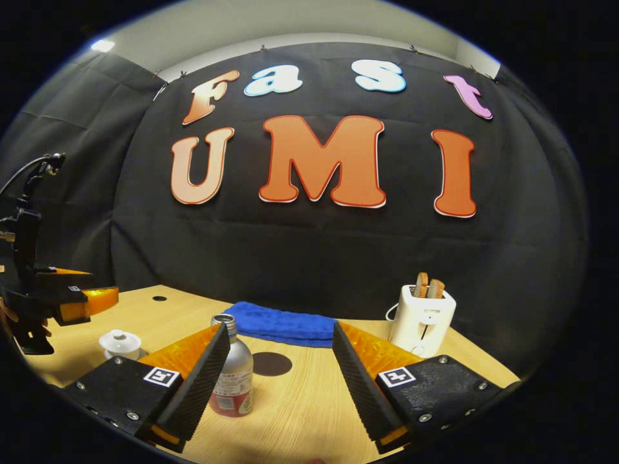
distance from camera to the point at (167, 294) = 515 mm
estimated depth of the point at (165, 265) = 575 mm
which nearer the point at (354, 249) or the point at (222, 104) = the point at (354, 249)
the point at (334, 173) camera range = 475 mm
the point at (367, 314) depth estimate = 496 mm
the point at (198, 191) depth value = 541 mm
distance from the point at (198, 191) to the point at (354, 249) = 477 mm
